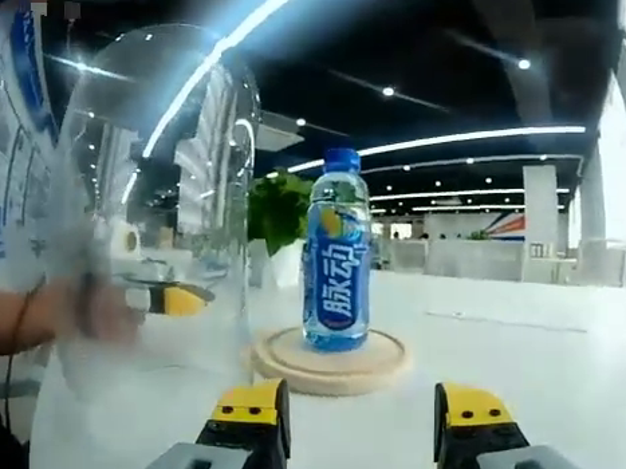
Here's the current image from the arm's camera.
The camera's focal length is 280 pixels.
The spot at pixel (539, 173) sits 3.73 metres from the camera.
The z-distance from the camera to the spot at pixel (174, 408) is 0.16 metres.
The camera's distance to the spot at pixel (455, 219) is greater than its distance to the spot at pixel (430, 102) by 1.37 metres.
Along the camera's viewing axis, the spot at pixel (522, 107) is 2.62 metres out.
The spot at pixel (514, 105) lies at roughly 2.63 metres from the camera.
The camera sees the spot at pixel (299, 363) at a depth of 0.23 metres.
